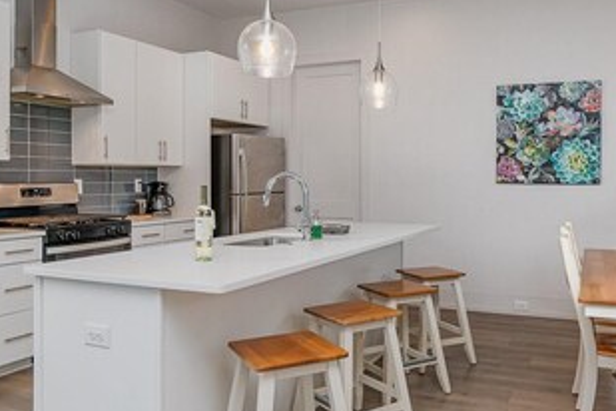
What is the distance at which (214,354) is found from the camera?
7.39 ft

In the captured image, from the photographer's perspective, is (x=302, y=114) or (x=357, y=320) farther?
(x=302, y=114)

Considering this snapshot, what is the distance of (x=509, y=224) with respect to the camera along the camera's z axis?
481 cm

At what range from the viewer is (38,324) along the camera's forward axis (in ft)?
7.31

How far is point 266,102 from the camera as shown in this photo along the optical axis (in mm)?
5838

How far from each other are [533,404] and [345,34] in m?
3.75

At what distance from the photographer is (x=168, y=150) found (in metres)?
4.98

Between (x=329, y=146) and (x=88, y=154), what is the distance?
2.21 m

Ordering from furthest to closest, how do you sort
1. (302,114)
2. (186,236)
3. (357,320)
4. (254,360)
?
(302,114)
(186,236)
(357,320)
(254,360)

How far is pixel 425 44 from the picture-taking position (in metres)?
5.11

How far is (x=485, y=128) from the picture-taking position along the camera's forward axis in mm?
4879

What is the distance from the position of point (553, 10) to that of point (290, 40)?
302 centimetres

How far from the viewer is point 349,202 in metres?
5.63

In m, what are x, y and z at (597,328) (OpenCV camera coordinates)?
(1.49, 0.63, 2.89)

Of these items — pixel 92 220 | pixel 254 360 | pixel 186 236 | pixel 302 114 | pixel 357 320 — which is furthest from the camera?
pixel 302 114

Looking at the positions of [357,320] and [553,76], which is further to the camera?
[553,76]

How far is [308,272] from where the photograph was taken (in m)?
2.91

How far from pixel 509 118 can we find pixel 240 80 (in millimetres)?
2476

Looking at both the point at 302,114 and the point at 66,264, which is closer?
the point at 66,264

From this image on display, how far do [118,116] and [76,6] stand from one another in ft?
2.96

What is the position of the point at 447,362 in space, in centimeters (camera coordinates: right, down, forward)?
(89, 98, 365)

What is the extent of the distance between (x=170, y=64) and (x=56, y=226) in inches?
71.9

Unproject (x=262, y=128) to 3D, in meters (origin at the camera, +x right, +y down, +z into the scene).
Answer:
(-0.45, -0.80, 6.02)
